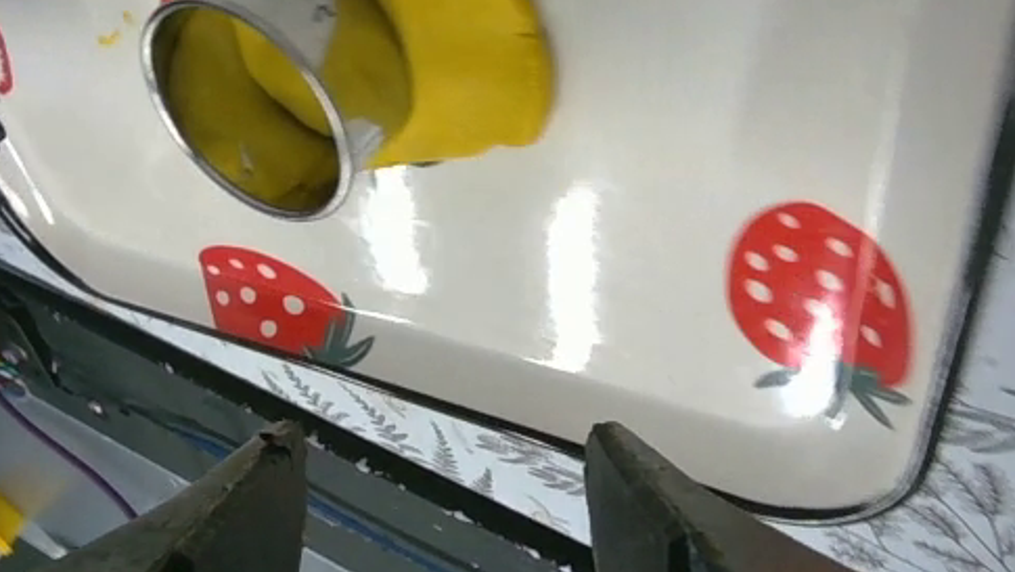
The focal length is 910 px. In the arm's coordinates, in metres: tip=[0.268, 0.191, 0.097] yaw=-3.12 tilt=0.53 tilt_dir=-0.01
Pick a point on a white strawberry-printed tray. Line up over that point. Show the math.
White strawberry-printed tray: at (679, 271)
Going straight down, the gripper lands at: (656, 130)
Offset right in the image ≈ 0.012 m
Offset up in the image ≈ -0.040 m
Image right, in the arm's axes = (cos(yaw), sin(yaw)) = (cos(-3.12), sin(-3.12)) = (-1.000, -0.022)
Image up, in the arm's axes = (-sin(yaw), cos(yaw)) = (0.022, -1.000)
Move = offset right · image right + offset up · image up = 0.012 · (-1.000, -0.022) + (-0.040) · (0.022, -1.000) = (-0.013, 0.040) m
Goal = tip + move = (0.268, 0.191) + (-0.013, 0.040) = (0.255, 0.231) m
Distance to move = √((-0.013)² + 0.040²) = 0.042 m
Lined up already (within 0.02 m)? 0.042 ≥ 0.02, so no
